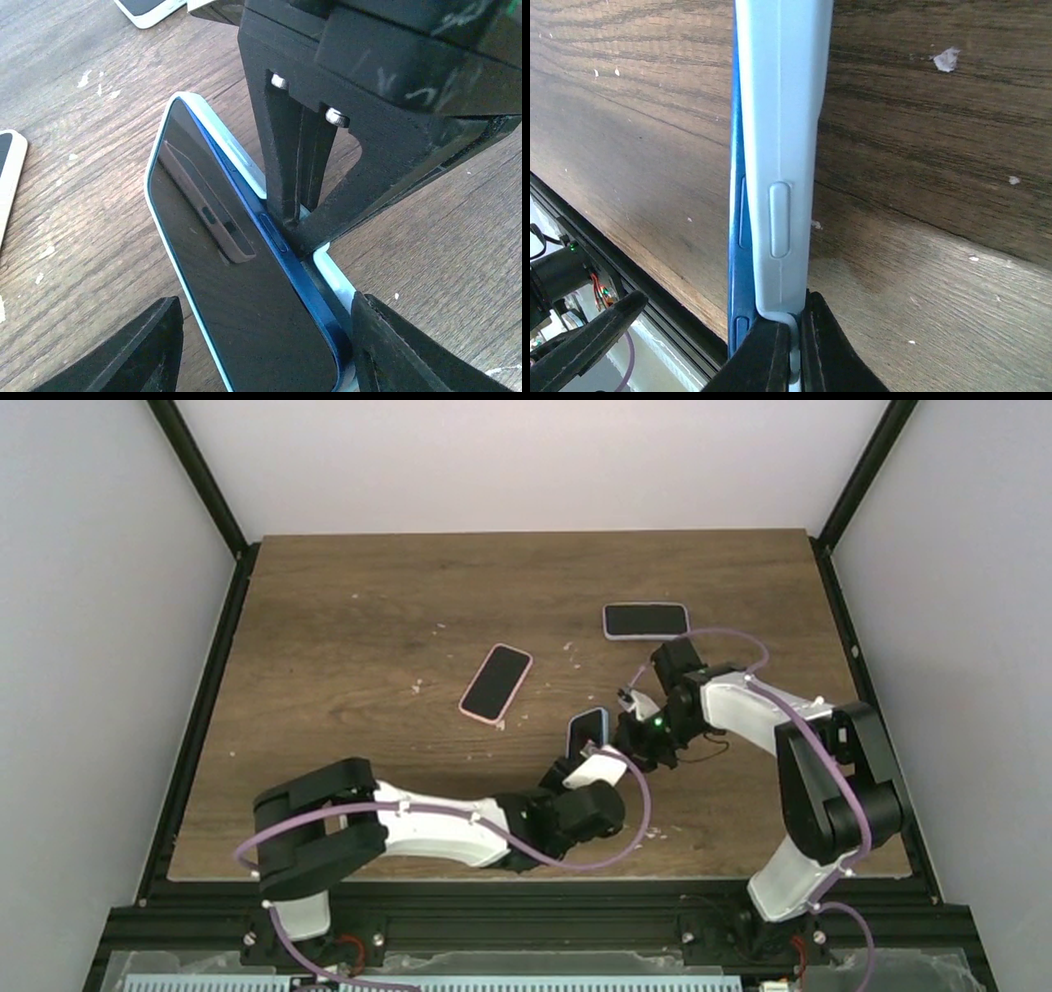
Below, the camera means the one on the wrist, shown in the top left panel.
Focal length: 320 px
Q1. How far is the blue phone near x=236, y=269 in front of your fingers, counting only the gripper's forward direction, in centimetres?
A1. 3.0 cm.

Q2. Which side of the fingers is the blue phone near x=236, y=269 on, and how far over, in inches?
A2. 0.5 in left.

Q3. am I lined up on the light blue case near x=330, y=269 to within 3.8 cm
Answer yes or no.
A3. Yes.

